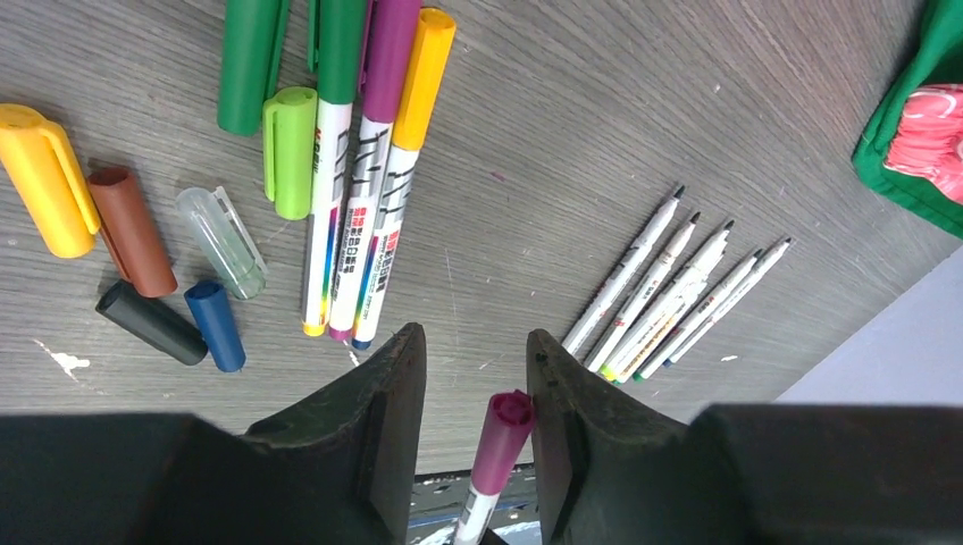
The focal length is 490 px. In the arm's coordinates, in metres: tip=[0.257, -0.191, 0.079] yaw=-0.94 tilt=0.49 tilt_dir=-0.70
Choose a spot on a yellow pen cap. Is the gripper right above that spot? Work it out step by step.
Yellow pen cap: pixel (38, 158)
Going straight down, the gripper lands at: (406, 231)
Offset right in the image ~ -0.090 m
Offset up in the image ~ 0.055 m
Image right, in the arm's axes = (cos(yaw), sin(yaw)) = (cos(-0.94), sin(-0.94)) = (0.590, -0.808)
Image up, in the arm's axes = (-sin(yaw), cos(yaw)) = (0.808, 0.590)
Move = offset right * image right + offset up * image up = -0.090 * (0.590, -0.808) + 0.055 * (0.808, 0.590) = (-0.009, 0.105) m
New position = tip + move = (0.257, -0.191) + (-0.009, 0.105) = (0.248, -0.086) m
Length of the move = sqrt((-0.009)**2 + 0.105**2) = 0.105 m
Lined up (within 0.02 m)? 0.105 >= 0.02, so no
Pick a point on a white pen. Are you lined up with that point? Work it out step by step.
White pen: pixel (643, 243)
Going straight down, the gripper lands at: (406, 231)
Offset right in the image ~ 0.130 m
Offset up in the image ~ -0.056 m
Image right, in the arm's axes = (cos(yaw), sin(yaw)) = (cos(-0.94), sin(-0.94)) = (0.590, -0.808)
Image up, in the arm's axes = (-sin(yaw), cos(yaw)) = (0.808, 0.590)
Move = offset right * image right + offset up * image up = 0.130 * (0.590, -0.808) + (-0.056) * (0.808, 0.590) = (0.031, -0.138) m
New position = tip + move = (0.257, -0.191) + (0.031, -0.138) = (0.288, -0.329) m
Length of the move = sqrt(0.031**2 + (-0.138)**2) = 0.141 m
Lined up (within 0.02 m)? 0.141 >= 0.02, so no
